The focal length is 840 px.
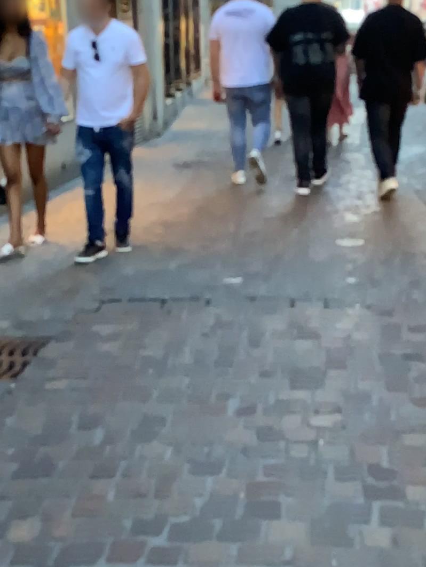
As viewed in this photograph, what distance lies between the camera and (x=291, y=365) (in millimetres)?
3359

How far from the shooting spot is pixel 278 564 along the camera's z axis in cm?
204

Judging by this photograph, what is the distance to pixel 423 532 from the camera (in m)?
2.17

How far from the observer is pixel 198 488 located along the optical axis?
2.42 meters

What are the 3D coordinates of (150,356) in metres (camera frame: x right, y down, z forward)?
(-0.26, 0.31, 3.50)

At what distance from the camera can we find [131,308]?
4.14 m

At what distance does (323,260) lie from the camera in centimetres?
493

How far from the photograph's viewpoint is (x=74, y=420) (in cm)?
294

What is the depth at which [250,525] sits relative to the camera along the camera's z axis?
222 centimetres

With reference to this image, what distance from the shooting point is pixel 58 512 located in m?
2.34
